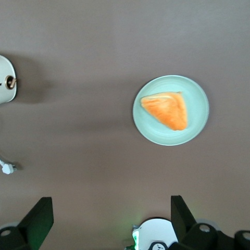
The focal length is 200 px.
**Tell me: the spot at x=170, y=156 or the spot at x=113, y=41, which is nearer the camera?**
The spot at x=113, y=41.

**Need to know the nearer one: the spot at x=102, y=109 or the spot at x=97, y=11.**
The spot at x=97, y=11.

**dist the spot at x=170, y=156 to the spot at x=113, y=41?**
14.3 inches.

**which is deeper the spot at x=204, y=8 or the spot at x=151, y=164**
The spot at x=151, y=164.

**What depth does the camera see the spot at x=29, y=106 at?**
24.0 inches.

**Now find how far the spot at x=97, y=11 is from the spot at x=29, y=106.**
13.2 inches.

**Give an estimate of the distance between the spot at x=151, y=164 and the spot at x=102, y=109.**
8.9 inches.

